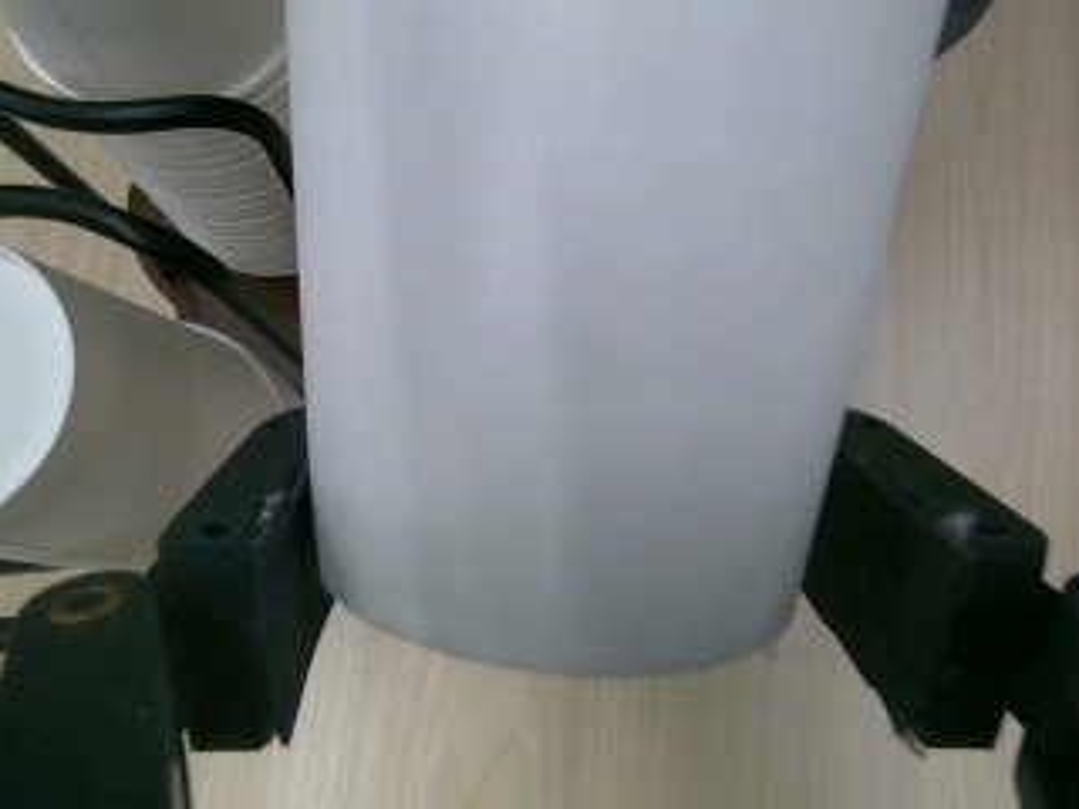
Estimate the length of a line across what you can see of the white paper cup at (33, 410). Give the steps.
Real size ≈ 5.4 cm
Edge pixels: (19, 557), (47, 269)
Size in pixels = √((47 − 19)² + (557 − 269)²) = 289 px
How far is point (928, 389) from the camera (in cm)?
27.2
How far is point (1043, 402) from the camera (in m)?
0.272
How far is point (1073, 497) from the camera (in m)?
0.264
